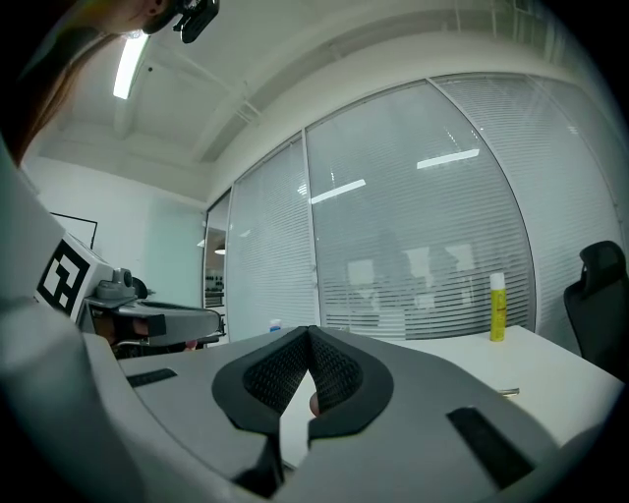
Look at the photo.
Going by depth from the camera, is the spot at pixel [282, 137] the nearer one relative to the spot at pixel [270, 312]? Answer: No
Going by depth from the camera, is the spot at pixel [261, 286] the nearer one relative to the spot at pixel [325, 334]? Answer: No
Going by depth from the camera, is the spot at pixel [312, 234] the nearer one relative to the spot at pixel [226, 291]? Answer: Yes
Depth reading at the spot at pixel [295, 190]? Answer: Around 101.0 centimeters
